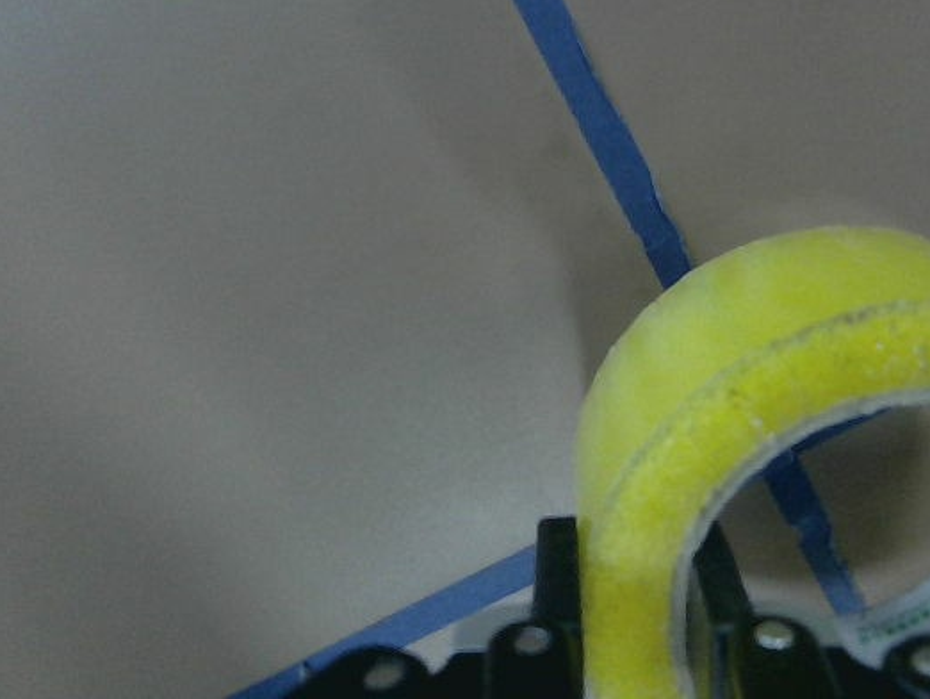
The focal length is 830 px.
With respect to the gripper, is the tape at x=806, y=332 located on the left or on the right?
Right, I think.
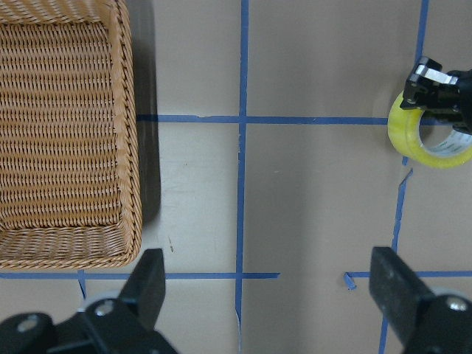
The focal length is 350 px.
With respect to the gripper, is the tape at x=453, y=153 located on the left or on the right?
Right, I think.
